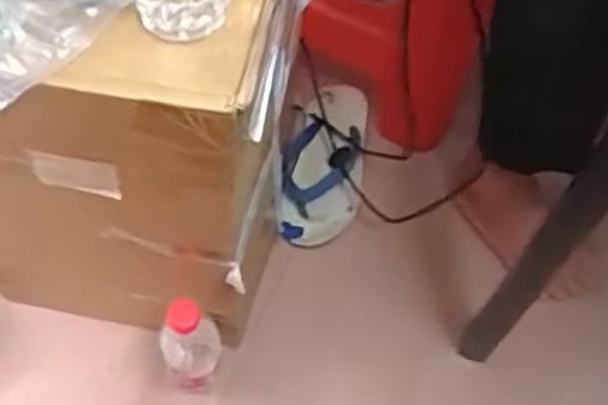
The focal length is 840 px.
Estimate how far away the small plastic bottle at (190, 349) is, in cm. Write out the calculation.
Opposite edges: (189, 299), (189, 389)
Physical size ~ 9.7 cm
Size in the image = 389 - 299 = 90 px
Depth = focal length * physical size / size in the image = 840 * 9.7 / 90 = 90.5 cm
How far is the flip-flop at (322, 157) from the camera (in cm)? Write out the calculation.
Opposite edges: (329, 85), (313, 249)
Physical size ~ 20.8 cm
Size in the image = sqrt((329 - 313)**2 + (249 - 85)**2) = 165 px
Depth = focal length * physical size / size in the image = 840 * 20.8 / 165 = 105.9 cm
